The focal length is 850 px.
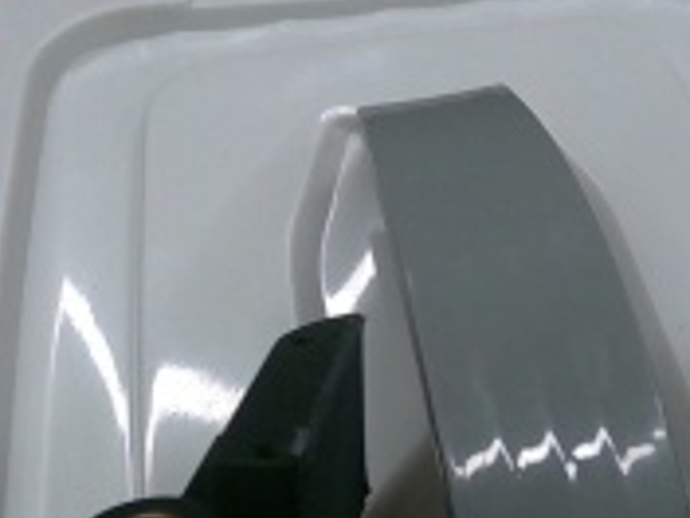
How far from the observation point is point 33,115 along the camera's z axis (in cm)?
16.2

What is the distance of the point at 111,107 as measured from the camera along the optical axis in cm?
16.8

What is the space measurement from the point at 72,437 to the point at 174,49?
82mm

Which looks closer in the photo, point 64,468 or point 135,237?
point 64,468

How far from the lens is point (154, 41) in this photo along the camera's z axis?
17.7 centimetres

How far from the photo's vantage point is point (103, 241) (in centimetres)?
15.1

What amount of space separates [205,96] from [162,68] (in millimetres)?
12

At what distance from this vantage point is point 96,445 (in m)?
0.131

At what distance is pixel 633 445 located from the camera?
0.074 meters

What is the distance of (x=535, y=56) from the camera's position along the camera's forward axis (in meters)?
0.170

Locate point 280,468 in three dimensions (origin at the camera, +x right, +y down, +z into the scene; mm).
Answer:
(-5, 17, 69)

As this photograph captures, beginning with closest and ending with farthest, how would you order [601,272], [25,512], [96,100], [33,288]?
[601,272], [25,512], [33,288], [96,100]

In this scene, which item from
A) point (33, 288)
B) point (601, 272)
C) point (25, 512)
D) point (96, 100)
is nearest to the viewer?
point (601, 272)

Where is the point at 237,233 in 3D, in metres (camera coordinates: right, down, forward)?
(-0.018, -0.004, 0.150)

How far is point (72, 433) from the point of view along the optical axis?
13.2 centimetres

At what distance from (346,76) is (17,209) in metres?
0.064

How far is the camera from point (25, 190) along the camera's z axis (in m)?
0.153

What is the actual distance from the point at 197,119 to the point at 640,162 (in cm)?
8.3

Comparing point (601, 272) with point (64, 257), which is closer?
point (601, 272)

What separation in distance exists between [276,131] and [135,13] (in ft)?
0.125

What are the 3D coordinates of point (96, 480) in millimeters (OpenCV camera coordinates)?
(-36, 32, 127)

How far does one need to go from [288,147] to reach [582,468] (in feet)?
0.327

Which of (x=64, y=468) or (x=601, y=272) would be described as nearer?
(x=601, y=272)
